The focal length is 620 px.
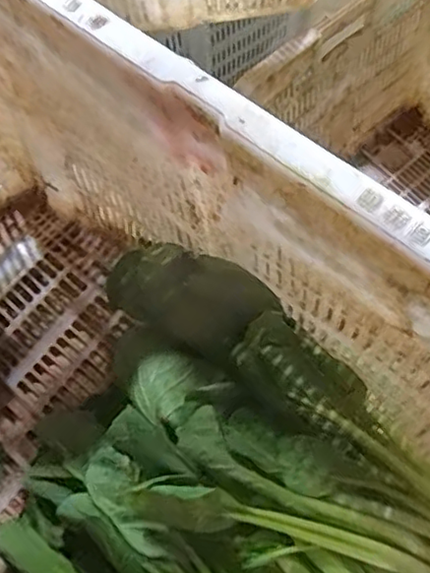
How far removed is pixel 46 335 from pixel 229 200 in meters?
0.322

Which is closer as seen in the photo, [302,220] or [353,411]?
[302,220]

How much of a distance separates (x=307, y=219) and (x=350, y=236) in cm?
3.0

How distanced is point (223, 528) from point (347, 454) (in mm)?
106

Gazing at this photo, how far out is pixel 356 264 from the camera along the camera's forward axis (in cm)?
32.4

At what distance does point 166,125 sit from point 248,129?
0.233 ft

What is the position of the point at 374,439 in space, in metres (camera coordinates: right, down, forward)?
(0.123, 0.115, 0.487)

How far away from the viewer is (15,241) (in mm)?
687

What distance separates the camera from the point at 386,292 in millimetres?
327

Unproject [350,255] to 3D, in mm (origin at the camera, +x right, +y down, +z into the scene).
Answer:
(71, -17, 320)

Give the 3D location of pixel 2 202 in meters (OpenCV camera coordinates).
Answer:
(-0.243, -0.098, 0.708)

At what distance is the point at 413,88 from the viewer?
3.524 feet

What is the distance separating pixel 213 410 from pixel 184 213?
15.0cm

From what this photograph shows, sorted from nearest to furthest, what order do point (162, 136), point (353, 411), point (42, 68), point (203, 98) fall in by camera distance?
1. point (203, 98)
2. point (162, 136)
3. point (42, 68)
4. point (353, 411)

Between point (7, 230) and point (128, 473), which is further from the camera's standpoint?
point (7, 230)

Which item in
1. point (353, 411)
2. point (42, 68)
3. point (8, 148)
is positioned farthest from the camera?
point (8, 148)

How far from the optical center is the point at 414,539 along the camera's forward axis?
1.541 feet

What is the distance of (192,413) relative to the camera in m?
0.470

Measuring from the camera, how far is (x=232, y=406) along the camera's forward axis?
483 millimetres

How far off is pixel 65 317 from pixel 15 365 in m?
0.066

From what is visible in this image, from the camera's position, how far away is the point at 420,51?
1.013 meters

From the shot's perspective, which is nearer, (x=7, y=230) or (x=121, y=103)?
(x=121, y=103)

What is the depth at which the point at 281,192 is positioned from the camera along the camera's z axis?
313 millimetres
